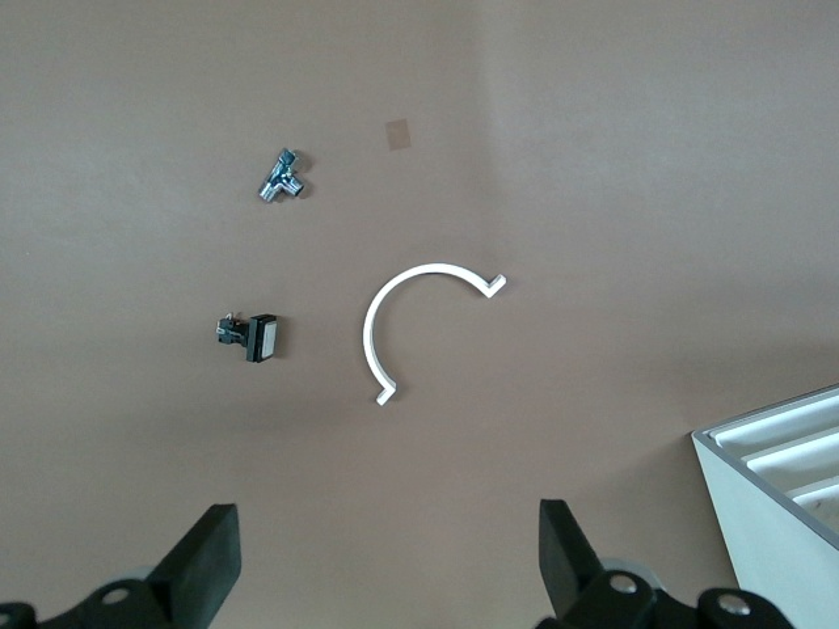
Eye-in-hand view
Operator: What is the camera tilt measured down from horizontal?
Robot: About 80 deg
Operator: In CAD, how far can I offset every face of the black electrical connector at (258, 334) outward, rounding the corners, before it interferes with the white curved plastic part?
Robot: About 9.9cm
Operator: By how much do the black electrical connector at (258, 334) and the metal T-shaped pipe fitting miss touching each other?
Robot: About 12.5cm
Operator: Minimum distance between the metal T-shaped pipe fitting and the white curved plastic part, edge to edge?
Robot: About 13.5cm
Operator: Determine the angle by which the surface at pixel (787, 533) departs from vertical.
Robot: About 1 deg
